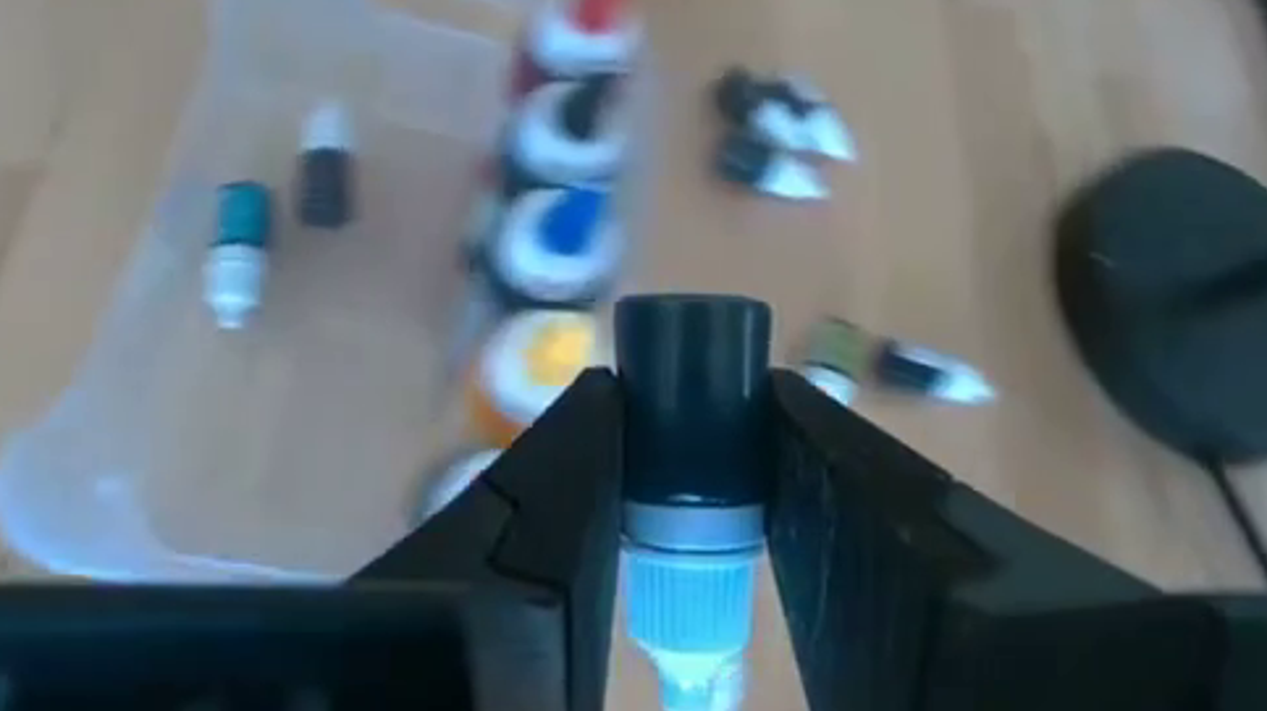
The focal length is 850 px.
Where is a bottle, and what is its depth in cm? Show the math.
Location: (237, 261)
Edge pixels: (229, 329), (245, 183)
Size in the image = sqrt((245 - 229)**2 + (329 - 183)**2) = 147 px
Real size ~ 4.8 cm
Distance from the camera = focal length * real size / size in the image = 850 * 4.8 / 147 = 27.8 cm
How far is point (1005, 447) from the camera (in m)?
0.350
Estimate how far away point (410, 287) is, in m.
0.306
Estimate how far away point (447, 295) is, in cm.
30.8
